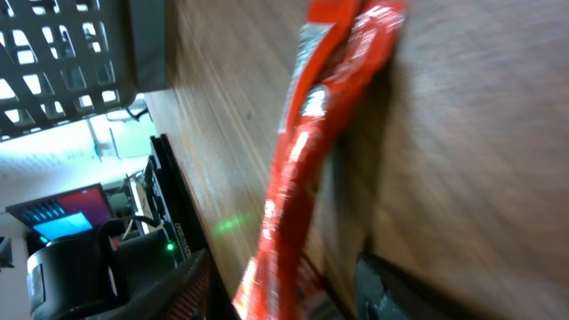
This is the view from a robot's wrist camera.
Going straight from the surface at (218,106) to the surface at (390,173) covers 13 cm.
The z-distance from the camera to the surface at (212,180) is 24 cm.
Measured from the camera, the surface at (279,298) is 9 cm away.
